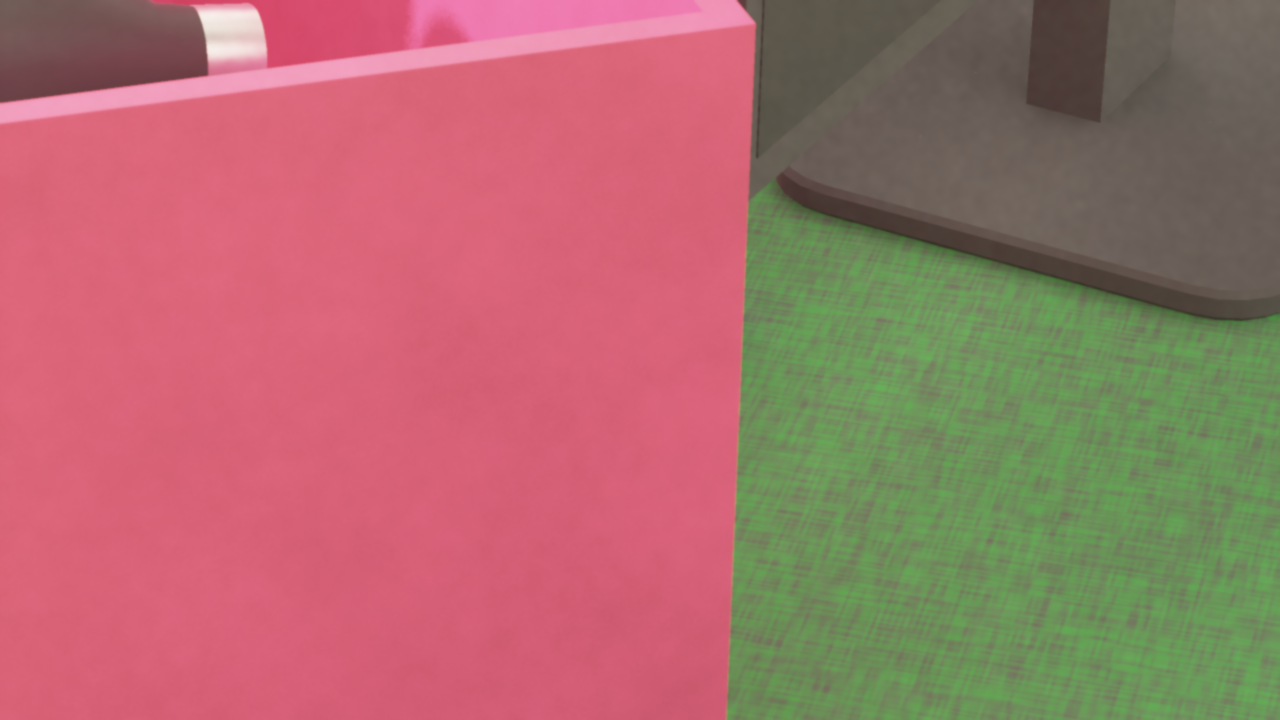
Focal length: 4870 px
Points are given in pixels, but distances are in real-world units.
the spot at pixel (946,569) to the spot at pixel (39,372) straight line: 1.1ft
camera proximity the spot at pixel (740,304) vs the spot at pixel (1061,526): the spot at pixel (740,304)
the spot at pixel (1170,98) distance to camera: 4.9ft
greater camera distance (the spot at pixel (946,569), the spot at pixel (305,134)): the spot at pixel (946,569)
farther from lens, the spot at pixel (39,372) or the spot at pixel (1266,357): the spot at pixel (1266,357)
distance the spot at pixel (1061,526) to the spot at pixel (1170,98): 0.8ft
